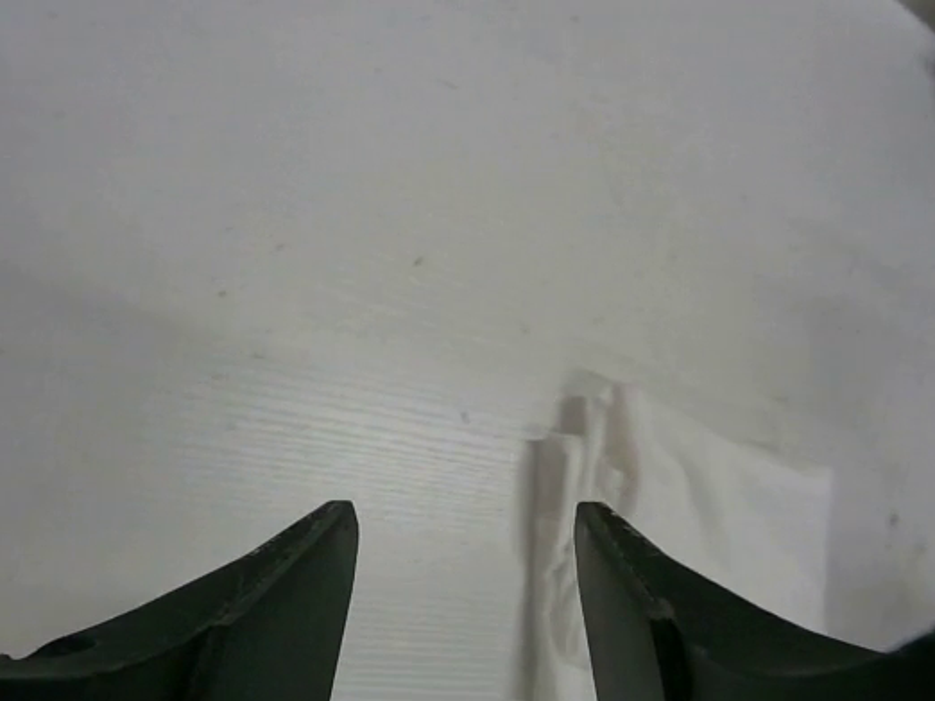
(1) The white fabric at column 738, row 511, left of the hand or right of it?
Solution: Right
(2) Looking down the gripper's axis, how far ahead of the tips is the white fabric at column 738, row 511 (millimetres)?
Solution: Approximately 115 mm
